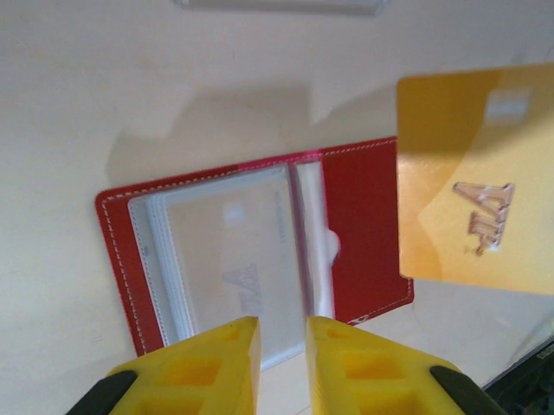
Between the point at <137, 207> and the point at <428, 290>, the one closer to the camera is the point at <137, 207>.
Between the point at <374, 262> and the point at <67, 238>, the one closer to the camera is the point at <67, 238>.
Between the point at <3, 87> and the point at <375, 323>, the one closer to the camera is the point at <3, 87>.
Measured from the camera, the point at <376, 124> is eighteen centimetres away.
The actual distance between the point at <137, 207> and the point at <375, 323> is close to sixteen centimetres.
